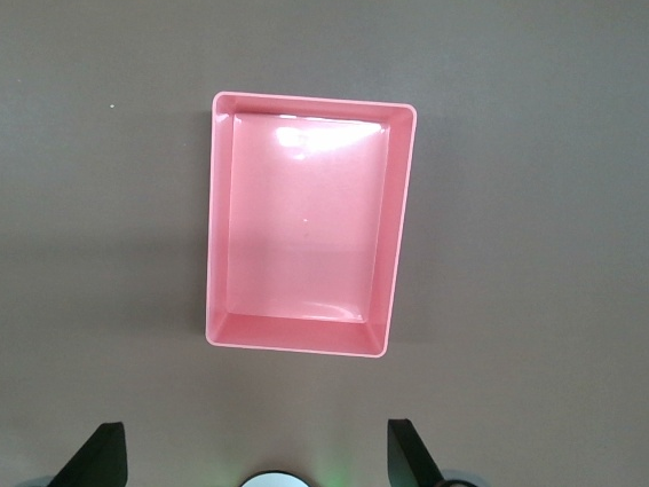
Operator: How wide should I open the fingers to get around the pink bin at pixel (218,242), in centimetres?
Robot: 25.2 centimetres
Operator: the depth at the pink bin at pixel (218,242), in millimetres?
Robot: 607 millimetres
